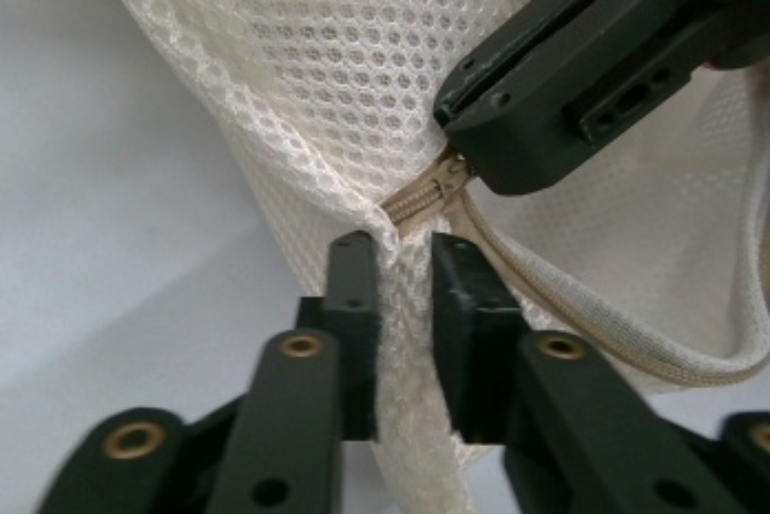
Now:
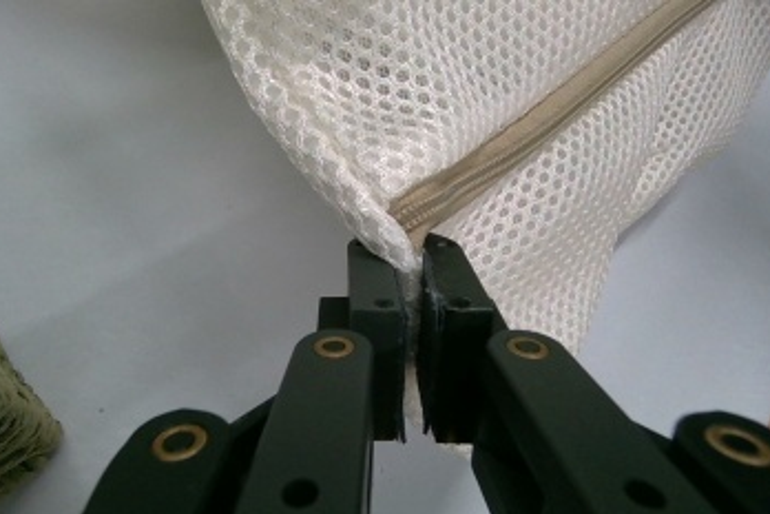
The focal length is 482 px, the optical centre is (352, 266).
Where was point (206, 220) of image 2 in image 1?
[124, 248]
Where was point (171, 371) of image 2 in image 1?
[81, 436]
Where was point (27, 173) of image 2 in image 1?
out of view
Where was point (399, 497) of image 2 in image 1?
out of view
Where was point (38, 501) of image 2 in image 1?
out of view
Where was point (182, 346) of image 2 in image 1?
[95, 404]
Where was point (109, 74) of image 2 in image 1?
[7, 90]
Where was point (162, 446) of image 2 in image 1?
on the gripper
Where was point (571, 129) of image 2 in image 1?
hidden
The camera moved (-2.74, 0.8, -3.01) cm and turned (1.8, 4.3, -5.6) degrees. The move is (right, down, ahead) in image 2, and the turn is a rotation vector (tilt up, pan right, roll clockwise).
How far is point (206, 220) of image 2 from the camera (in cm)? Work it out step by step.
In image 1: (124, 248)
Lens distortion: small
With the camera's turn undone = (124, 248) rotated by (-1.8, -4.3, 5.6) degrees = (81, 238)
Parallax in x = 81 - 206 = -125 px
Pixels from centre = 81 - 352 = -271 px
Depth = (focal length × move right - pixels from centre × move ahead) / parallax = (482 × (-2.74) - (-271) × (-3.01)) / (-125) = (-1320.68 - 815.71) / (-125) = -2136.39 / (-125) = 17.1 cm
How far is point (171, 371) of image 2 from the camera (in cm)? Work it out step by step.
In image 1: (81, 436)
Lens distortion: small
With the camera's turn undone = (81, 436) rotated by (-1.8, -4.3, 5.6) degrees = (10, 431)
Parallax in x = 10 - 171 = -161 px
Pixels from centre = 10 - 352 = -342 px
Depth = (focal length × move right - pixels from centre × move ahead) / parallax = (482 × (-2.74) - (-342) × (-3.01)) / (-161) = (-1320.68 - 1029.42) / (-161) = -2350.1 / (-161) = 14.6 cm
